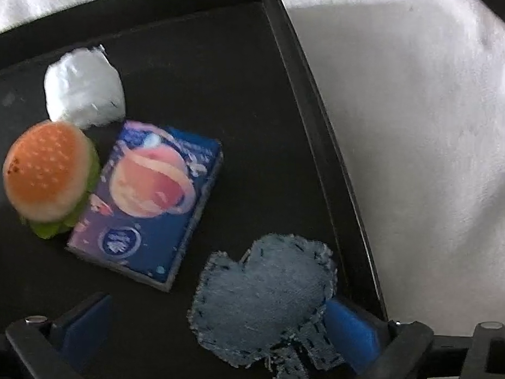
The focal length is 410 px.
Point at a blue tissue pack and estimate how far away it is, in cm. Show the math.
Location: (146, 203)
Edges: (117, 270), (175, 128)
Apparent size = sqrt((175 - 117)^2 + (270 - 128)^2) = 153 px
Actual size: about 7.0 cm
Distance from the camera = focal length * actual size / apparent size = 410 * 7.0 / 153 = 18.8 cm
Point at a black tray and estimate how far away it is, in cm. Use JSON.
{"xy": [207, 55], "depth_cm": 23.2}
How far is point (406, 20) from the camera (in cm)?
22.8
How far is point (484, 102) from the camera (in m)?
0.188
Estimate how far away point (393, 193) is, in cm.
17.7
